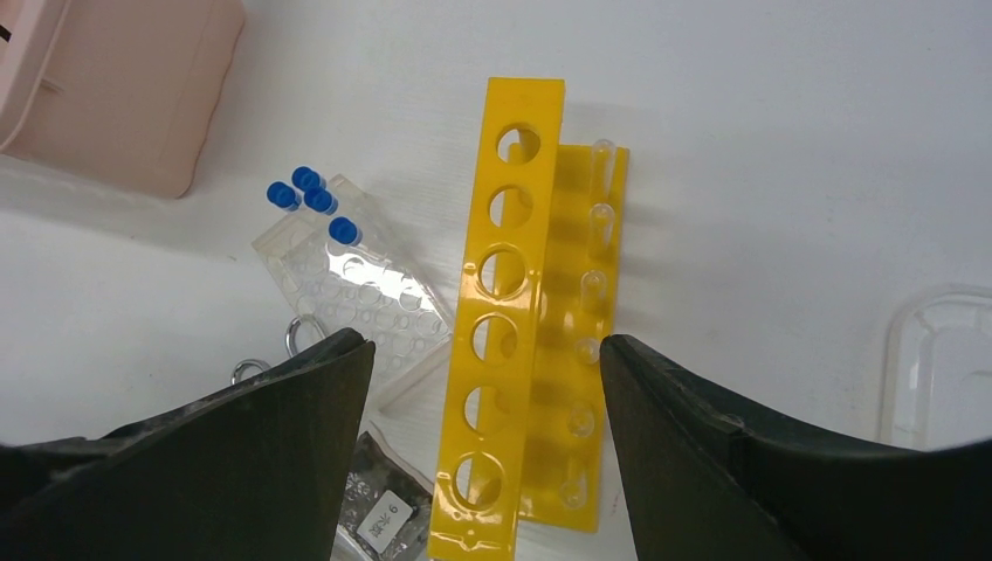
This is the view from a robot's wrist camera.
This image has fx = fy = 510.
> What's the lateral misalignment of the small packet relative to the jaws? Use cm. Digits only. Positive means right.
-6.1
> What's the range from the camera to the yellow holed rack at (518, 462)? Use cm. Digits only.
22.1
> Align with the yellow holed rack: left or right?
right
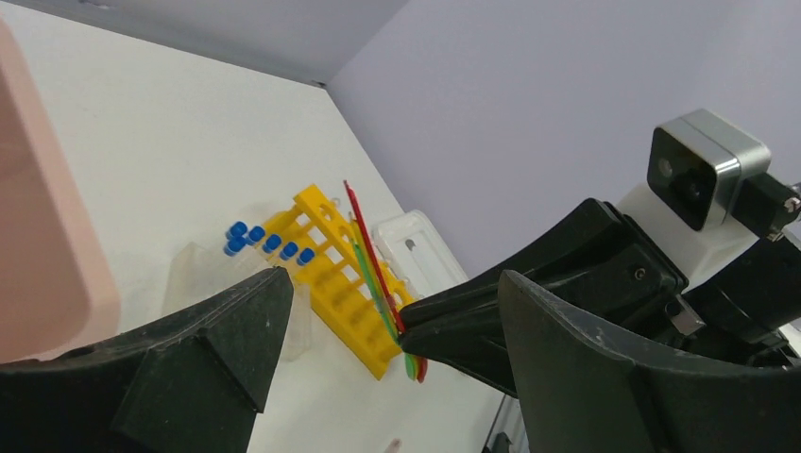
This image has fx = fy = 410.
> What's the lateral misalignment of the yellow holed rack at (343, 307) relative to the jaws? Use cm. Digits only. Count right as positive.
-7.4
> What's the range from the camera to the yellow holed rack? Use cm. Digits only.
50.5
